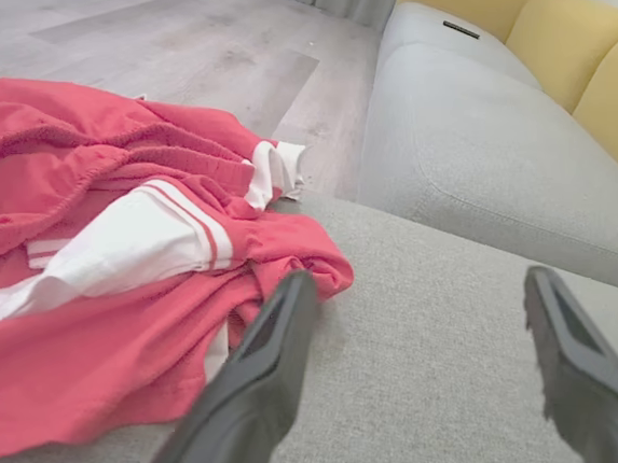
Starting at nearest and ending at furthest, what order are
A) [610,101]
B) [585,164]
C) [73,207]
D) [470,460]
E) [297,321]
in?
[297,321], [470,460], [73,207], [585,164], [610,101]

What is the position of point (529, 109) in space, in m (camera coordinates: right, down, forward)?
(0.507, -0.288, 1.158)

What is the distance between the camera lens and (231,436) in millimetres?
73

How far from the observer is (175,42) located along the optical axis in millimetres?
2027

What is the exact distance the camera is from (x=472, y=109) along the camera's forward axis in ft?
3.256

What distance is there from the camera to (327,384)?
288mm

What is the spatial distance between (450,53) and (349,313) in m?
1.343

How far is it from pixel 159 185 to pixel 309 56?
2.316m

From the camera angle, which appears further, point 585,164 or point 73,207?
point 585,164

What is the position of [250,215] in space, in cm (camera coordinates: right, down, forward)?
(-3.3, -0.9, 32.3)

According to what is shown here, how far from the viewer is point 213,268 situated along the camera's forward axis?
280mm

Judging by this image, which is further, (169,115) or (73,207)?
(169,115)

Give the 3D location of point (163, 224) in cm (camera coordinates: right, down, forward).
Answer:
(-6.7, -0.3, 26.8)

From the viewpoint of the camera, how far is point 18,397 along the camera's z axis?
22.8 centimetres

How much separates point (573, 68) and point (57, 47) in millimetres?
1603

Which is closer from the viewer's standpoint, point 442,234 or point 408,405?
point 408,405

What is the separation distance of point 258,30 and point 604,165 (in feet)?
6.450

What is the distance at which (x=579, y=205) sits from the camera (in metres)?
0.740

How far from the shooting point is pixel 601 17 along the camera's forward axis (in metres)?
1.680

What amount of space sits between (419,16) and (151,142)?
2.068m

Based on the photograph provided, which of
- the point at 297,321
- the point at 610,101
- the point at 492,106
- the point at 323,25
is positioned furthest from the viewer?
the point at 323,25

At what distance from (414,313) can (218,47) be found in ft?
6.479

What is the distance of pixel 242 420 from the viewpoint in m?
0.076
